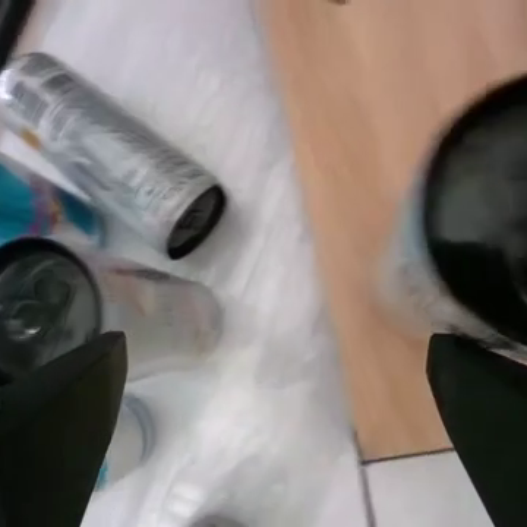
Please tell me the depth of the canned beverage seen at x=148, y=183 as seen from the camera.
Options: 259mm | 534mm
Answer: 259mm
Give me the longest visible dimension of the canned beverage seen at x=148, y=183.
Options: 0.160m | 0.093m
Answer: 0.160m
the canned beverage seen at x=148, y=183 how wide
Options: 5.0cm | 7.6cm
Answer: 5.0cm
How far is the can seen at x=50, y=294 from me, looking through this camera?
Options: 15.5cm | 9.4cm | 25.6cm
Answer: 15.5cm
